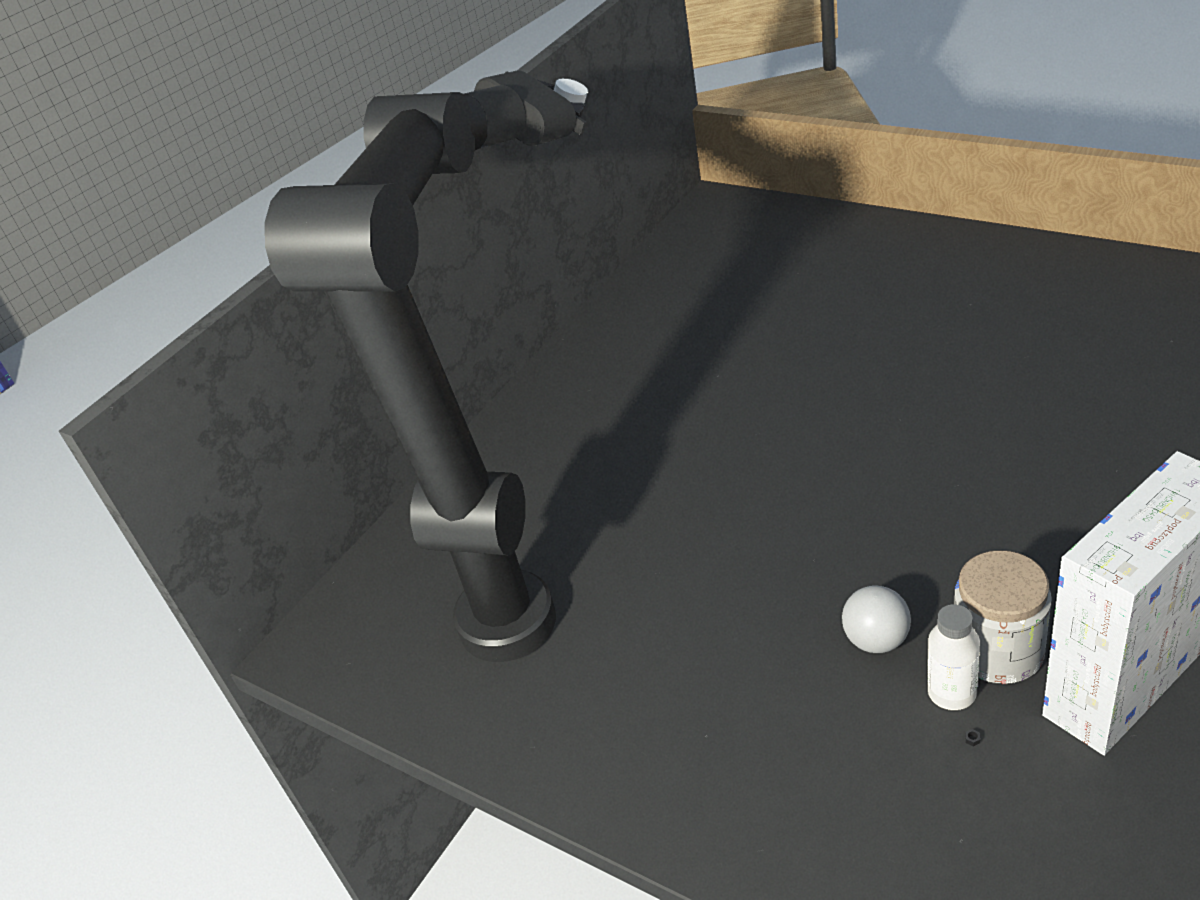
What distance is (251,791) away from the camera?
193.2 cm

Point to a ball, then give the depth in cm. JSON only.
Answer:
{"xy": [876, 619], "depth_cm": 114.2}

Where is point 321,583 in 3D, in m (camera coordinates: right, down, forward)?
(-0.330, 0.158, 1.397)

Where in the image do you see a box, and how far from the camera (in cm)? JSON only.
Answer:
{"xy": [1128, 608], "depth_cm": 92.9}

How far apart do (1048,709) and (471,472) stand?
0.578 meters

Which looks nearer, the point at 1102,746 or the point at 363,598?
the point at 1102,746

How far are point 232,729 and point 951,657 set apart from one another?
1.389 metres

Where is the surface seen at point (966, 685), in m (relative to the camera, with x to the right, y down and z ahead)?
(0.341, 0.219, 1.097)

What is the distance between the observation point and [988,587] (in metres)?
1.089

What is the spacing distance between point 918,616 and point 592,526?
39.0cm

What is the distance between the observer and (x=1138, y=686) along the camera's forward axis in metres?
1.032

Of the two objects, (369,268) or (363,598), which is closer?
(369,268)

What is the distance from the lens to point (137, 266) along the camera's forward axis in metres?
3.353

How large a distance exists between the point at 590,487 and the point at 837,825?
53.3 cm

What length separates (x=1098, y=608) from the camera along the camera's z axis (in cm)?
95.6

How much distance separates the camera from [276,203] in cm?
90.3

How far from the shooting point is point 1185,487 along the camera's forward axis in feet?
3.245

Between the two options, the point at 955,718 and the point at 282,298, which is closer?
the point at 955,718

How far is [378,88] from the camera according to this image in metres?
3.803
